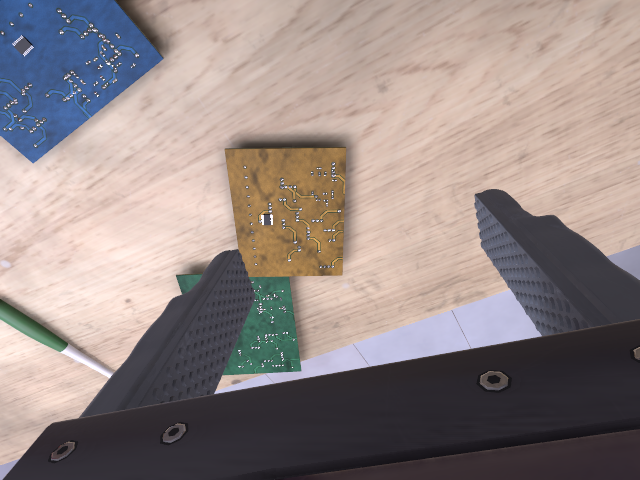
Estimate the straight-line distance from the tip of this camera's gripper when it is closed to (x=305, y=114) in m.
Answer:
0.139

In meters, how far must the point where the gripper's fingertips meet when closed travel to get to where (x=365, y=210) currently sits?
0.155

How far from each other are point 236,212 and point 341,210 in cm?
7.6

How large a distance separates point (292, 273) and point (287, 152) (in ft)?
0.341

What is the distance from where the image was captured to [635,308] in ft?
0.282

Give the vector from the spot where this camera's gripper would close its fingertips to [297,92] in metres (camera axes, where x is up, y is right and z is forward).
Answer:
(0.097, -0.030, 0.098)

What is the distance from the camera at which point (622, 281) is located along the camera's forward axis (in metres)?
0.095

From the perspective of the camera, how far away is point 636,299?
0.088 metres

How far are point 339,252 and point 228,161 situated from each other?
108 millimetres

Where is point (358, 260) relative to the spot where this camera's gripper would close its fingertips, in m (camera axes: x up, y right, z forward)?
(-0.013, 0.016, 0.181)

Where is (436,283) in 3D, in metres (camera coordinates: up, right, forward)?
(-0.037, 0.100, 0.383)

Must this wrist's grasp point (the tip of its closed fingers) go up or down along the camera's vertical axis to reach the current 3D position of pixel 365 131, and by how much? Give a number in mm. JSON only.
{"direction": "up", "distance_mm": 76}

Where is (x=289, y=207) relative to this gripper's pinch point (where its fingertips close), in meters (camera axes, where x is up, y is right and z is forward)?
(0.027, -0.037, 0.135)

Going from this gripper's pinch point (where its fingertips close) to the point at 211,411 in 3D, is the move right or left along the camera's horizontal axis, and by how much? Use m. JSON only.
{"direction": "left", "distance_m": 0.034}

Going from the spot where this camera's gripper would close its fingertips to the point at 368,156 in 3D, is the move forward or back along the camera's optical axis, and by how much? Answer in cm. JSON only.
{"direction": "forward", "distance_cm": 12.5}

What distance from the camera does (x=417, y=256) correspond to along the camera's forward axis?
1.196ft

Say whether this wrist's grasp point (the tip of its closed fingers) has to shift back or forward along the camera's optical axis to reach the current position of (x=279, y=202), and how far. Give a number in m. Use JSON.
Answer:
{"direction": "forward", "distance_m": 0.133}

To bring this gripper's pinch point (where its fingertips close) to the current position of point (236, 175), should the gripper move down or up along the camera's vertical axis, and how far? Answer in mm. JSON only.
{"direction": "up", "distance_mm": 47}

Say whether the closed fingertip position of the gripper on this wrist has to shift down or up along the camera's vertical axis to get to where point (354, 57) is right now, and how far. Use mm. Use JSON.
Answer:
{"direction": "up", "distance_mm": 114}

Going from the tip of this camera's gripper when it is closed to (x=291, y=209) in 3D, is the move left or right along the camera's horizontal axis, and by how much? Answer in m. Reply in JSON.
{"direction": "left", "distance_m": 0.036}
